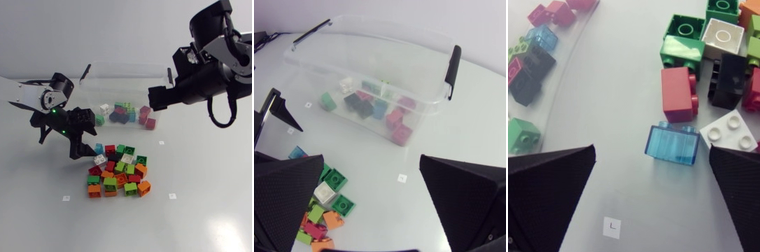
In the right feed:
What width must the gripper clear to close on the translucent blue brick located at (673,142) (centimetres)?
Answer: 2.1 centimetres
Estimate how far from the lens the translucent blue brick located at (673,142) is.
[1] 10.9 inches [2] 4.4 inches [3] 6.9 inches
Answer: 2
